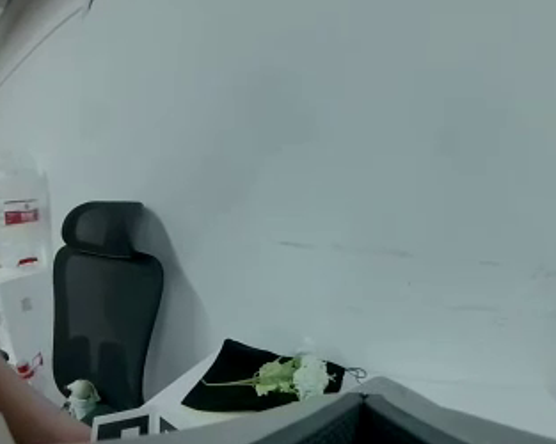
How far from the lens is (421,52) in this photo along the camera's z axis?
1.722 ft

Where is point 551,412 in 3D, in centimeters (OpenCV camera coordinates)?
(63.8, 46.7, 32.3)

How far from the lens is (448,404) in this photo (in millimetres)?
454

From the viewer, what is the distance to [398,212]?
21.24 inches

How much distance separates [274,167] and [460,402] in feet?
2.402

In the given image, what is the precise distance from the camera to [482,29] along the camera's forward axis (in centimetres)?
46.2

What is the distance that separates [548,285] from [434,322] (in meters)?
0.283

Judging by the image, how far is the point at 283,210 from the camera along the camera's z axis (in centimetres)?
65.7

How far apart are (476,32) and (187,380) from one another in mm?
1085

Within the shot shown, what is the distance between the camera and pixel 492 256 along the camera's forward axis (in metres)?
0.442

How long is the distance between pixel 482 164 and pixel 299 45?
53.2 centimetres

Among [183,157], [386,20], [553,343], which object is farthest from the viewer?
[183,157]

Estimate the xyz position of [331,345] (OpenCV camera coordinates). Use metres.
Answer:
(0.115, 0.294, 0.595)

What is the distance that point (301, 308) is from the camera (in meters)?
0.632

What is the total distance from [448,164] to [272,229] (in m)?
0.431

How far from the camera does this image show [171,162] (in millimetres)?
816

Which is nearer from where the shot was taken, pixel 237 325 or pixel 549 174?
pixel 549 174

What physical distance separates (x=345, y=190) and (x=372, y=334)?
33.7 cm

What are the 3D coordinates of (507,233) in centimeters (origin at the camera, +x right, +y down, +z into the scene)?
(47.3, 0.8, 43.1)

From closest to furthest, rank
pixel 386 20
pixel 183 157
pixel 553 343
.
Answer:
1. pixel 553 343
2. pixel 386 20
3. pixel 183 157

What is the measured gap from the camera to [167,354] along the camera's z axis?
0.833 m

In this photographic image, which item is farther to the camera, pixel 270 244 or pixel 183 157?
pixel 183 157
